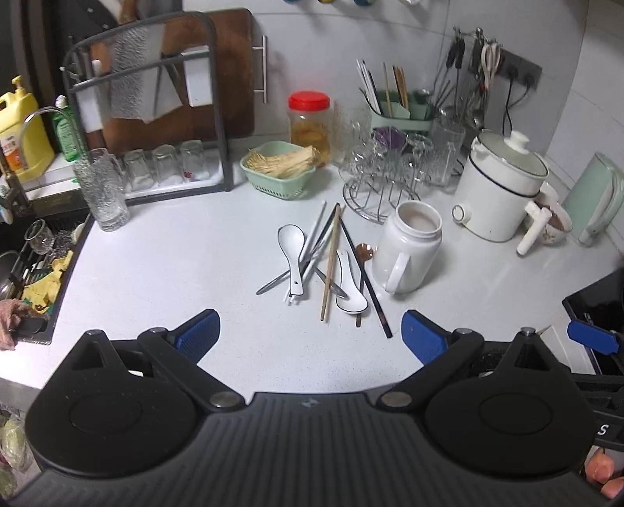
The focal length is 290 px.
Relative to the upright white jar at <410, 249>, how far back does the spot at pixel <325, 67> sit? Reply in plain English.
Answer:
21.5 cm farther.
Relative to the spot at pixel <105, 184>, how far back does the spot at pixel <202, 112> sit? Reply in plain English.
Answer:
9.5 cm farther.
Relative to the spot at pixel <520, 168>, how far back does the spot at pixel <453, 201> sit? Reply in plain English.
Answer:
17.8 cm farther.
